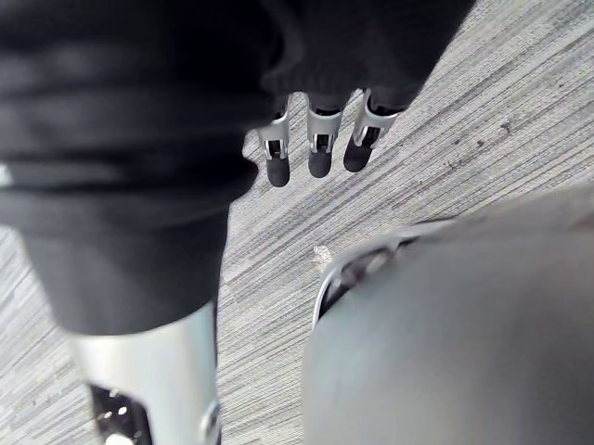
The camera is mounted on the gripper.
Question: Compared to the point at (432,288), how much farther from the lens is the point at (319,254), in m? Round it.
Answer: 0.45 m

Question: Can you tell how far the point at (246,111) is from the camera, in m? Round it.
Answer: 0.05 m

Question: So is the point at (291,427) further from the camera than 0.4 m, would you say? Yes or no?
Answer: yes

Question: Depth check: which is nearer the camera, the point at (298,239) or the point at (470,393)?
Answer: the point at (470,393)

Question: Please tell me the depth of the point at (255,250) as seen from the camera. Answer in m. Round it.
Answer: 0.67 m

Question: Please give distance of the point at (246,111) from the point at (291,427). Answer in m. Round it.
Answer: 0.71 m

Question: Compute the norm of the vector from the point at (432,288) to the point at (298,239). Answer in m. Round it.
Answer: 0.48 m

